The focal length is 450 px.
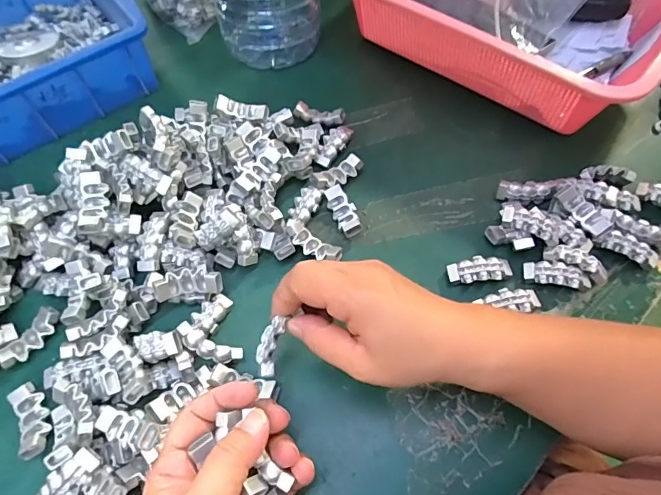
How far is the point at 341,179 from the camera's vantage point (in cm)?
39.4

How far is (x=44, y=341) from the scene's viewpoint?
0.329 m

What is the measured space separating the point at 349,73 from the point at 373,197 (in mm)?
155

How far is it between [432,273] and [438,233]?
4.0 centimetres

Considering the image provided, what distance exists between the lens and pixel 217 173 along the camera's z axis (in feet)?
1.275

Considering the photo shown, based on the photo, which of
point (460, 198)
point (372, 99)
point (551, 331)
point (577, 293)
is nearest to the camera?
point (551, 331)

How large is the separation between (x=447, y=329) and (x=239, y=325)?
0.522ft

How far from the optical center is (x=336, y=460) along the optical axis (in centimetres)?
29.7

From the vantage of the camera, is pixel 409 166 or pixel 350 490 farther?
pixel 409 166

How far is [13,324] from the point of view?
0.337 metres

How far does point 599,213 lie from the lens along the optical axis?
360 millimetres

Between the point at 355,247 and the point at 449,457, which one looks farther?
the point at 355,247

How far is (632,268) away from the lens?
0.355 meters

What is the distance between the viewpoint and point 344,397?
0.316m

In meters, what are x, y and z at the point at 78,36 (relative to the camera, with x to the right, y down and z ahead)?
(-0.252, -0.212, 0.455)

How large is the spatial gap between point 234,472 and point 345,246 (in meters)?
0.198

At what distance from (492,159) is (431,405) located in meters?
0.227

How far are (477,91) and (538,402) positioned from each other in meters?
0.299

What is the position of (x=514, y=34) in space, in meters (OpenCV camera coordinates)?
(0.172, -0.200, 0.426)

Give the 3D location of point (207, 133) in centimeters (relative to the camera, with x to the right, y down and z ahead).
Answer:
(-10.7, -10.0, 39.7)

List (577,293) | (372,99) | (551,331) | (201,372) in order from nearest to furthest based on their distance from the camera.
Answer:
(551,331)
(201,372)
(577,293)
(372,99)

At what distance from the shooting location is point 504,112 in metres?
0.433

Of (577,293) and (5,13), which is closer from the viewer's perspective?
(577,293)
